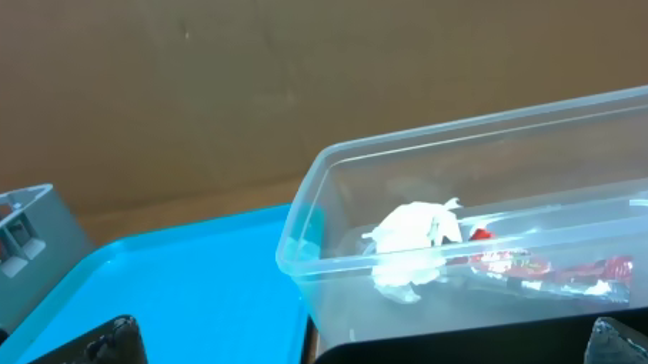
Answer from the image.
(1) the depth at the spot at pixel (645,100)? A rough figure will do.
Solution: It's roughly 36 cm from the lens.
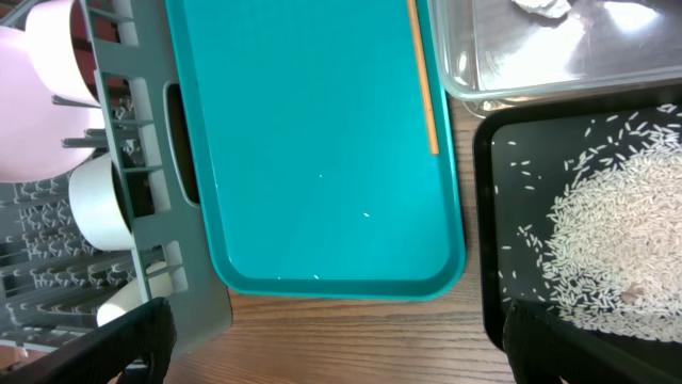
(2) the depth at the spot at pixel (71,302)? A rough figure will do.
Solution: It's roughly 49 cm from the lens.
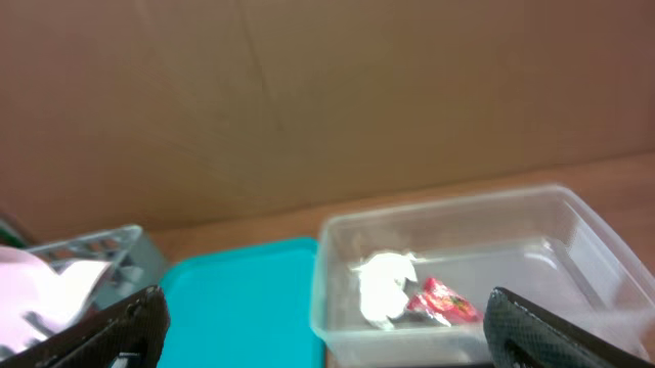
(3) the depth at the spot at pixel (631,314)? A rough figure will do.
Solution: It's roughly 27 cm from the lens.
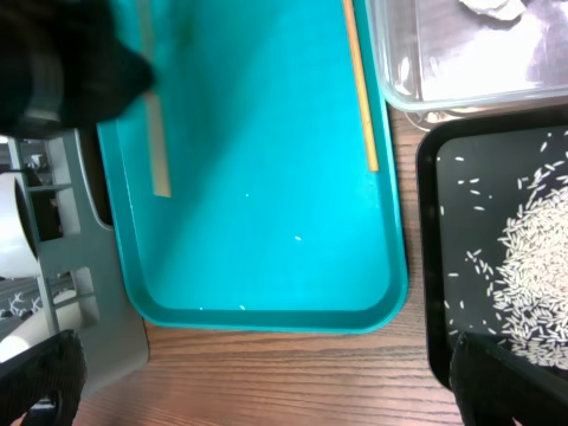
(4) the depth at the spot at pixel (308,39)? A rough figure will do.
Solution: It's roughly 32 cm from the lens.
